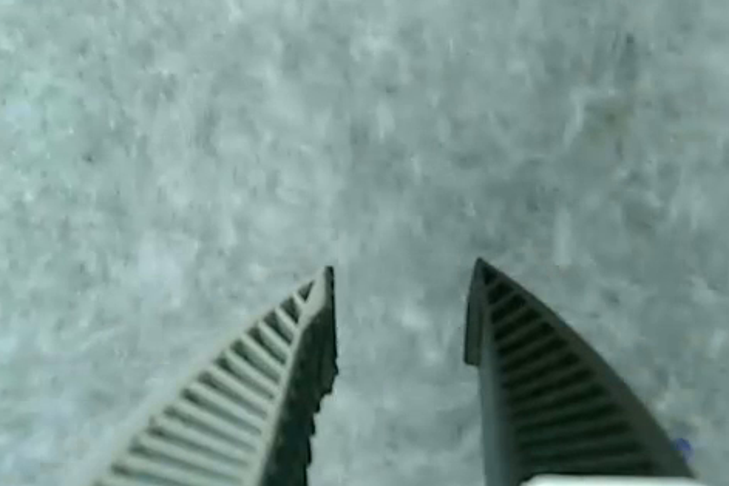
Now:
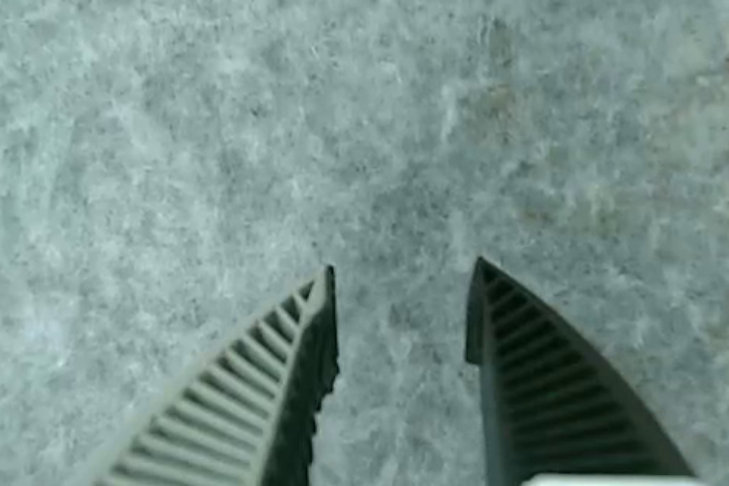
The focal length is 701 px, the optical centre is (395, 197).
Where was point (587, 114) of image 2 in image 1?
[698, 135]
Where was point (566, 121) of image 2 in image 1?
[677, 138]
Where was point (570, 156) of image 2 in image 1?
[677, 172]
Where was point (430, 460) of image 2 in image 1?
hidden
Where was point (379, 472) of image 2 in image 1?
[459, 438]
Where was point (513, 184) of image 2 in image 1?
[621, 191]
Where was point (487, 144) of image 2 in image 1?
[602, 150]
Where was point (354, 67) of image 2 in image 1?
[486, 60]
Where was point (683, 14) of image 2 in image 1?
out of view
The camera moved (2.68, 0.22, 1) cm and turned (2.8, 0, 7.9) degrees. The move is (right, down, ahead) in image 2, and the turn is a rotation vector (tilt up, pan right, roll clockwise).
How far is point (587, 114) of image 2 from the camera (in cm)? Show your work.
In image 1: (698, 135)
Lens distortion: small
With the camera's turn undone = (698, 135) rotated by (-2.8, 0, -7.9) degrees = (688, 128)
Parallax in x = 688 − 587 = 101 px
Pixels from centre = 688 − 395 = 293 px
Depth = (focal length × move right − pixels from centre × move ahead) / parallax = (701 × 2.68 − 293 × 1) / 101 = (1878.68 − 293) / 101 = 1585.68 / 101 = 15.7 cm
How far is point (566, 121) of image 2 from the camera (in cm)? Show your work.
In image 1: (677, 138)
Lens distortion: small
With the camera's turn undone = (677, 138) rotated by (-2.8, 0, -7.9) degrees = (667, 134)
Parallax in x = 667 − 566 = 101 px
Pixels from centre = 667 − 395 = 272 px
Depth = (focal length × move right − pixels from centre × move ahead) / parallax = (701 × 2.68 − 272 × 1) / 101 = (1878.68 − 272) / 101 = 1606.68 / 101 = 15.9 cm
